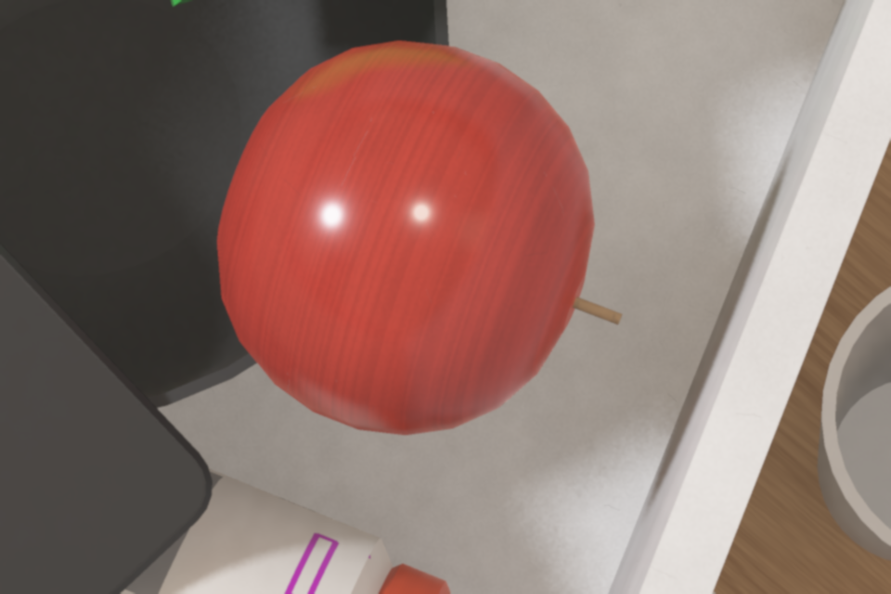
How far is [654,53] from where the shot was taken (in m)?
0.822

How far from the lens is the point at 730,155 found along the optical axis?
2.683 feet

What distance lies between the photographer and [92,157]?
30.70 inches

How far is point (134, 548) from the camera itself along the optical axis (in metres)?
0.702

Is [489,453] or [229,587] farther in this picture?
[489,453]

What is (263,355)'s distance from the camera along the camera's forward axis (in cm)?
66.3

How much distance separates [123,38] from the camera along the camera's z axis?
2.595ft

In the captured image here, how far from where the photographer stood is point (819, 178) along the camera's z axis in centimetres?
59.6

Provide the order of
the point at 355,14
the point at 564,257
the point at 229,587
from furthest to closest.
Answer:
the point at 355,14 > the point at 229,587 > the point at 564,257

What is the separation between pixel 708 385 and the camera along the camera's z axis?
0.665 meters

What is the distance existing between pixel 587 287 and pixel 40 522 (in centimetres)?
17.6

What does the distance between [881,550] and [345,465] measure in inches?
5.43

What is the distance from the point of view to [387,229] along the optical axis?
0.637 metres

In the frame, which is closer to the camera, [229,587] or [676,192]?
[229,587]

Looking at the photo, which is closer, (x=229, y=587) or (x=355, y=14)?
(x=229, y=587)

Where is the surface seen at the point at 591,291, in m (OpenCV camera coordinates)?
(0.037, -0.001, 0.812)

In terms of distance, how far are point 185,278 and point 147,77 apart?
5.5 cm

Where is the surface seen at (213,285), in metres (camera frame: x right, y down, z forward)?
(-0.055, -0.003, 0.762)

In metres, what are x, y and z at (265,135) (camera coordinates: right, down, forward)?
(-0.037, -0.033, 0.657)

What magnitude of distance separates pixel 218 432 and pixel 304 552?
0.085 meters

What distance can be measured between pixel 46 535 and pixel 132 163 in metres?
0.116

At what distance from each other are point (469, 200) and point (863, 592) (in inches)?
8.40

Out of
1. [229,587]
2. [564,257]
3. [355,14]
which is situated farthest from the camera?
[355,14]
